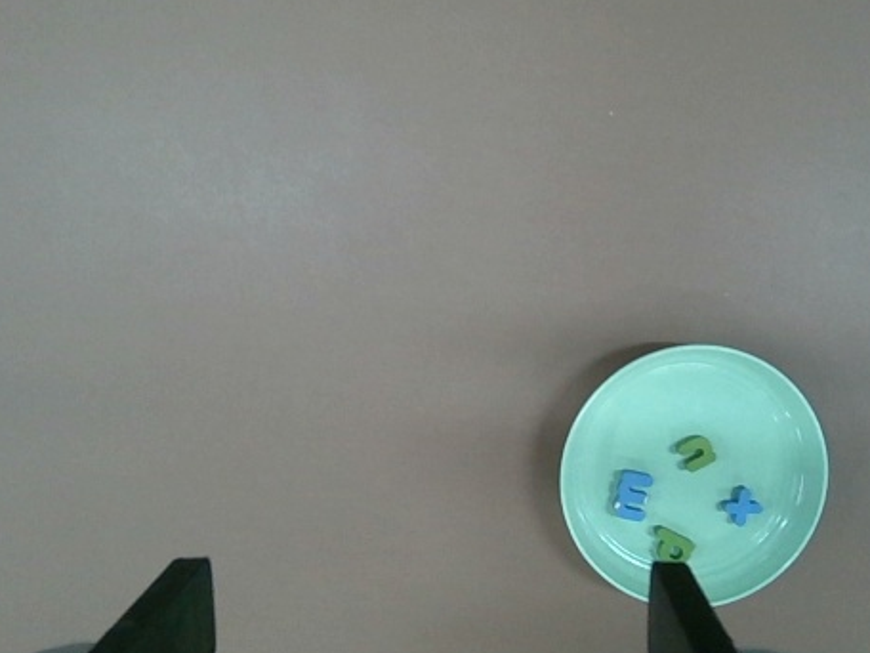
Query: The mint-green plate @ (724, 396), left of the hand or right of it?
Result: Right
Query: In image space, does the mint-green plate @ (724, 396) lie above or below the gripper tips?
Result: Above
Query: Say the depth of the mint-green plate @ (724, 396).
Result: 22.1 inches
